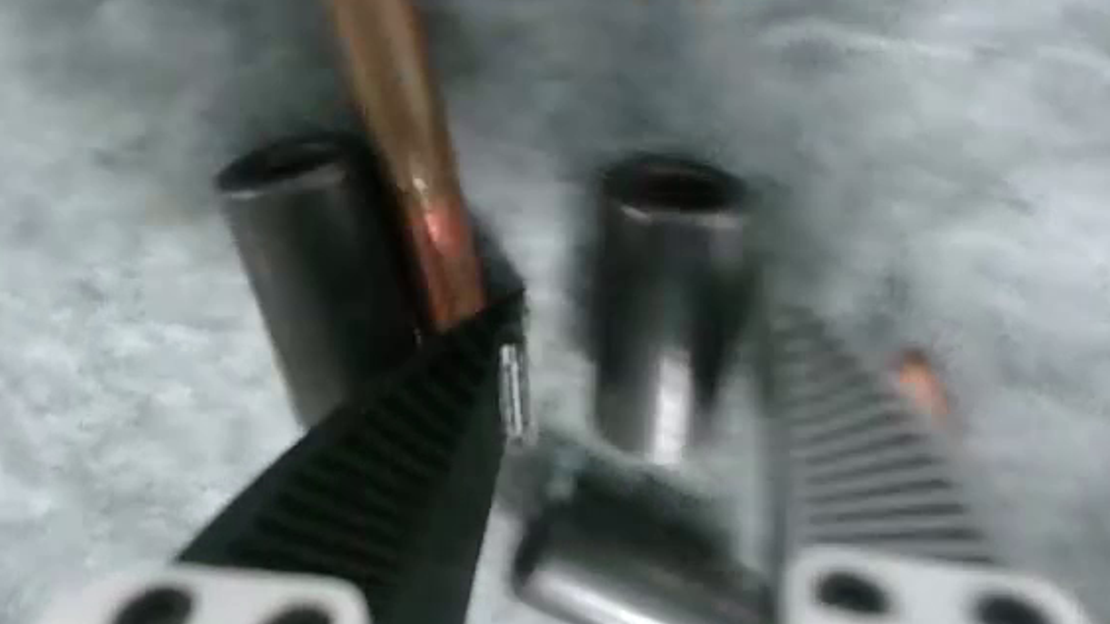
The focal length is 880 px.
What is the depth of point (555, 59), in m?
0.108
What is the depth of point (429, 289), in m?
0.115
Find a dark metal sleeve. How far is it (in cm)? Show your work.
Pixel: (303, 199)
Edge pixels: (283, 142), (369, 382)
Size in the image = sqrt((369 - 283)^2 + (382 - 142)^2) = 255 px
Real size ≈ 3.2 cm
Depth = focal length * real size / size in the image = 880 * 3.2 / 255 = 11.0 cm
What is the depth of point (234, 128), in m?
0.112
